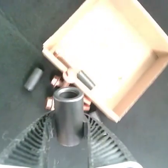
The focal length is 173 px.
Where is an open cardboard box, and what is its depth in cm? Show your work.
Position in the image: (144, 34)
Edge pixels: (74, 12), (149, 85)
Span in the image = sqrt((149 - 74)^2 + (85 - 12)^2) = 105 px
Real span: about 16.5 cm
Distance from the camera = focal length * real span / span in the image = 173 * 16.5 / 105 = 27.2 cm
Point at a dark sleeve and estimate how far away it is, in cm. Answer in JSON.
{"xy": [69, 106], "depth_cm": 11.1}
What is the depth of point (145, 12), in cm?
27.8
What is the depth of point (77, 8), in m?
0.287
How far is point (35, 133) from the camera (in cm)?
10.5
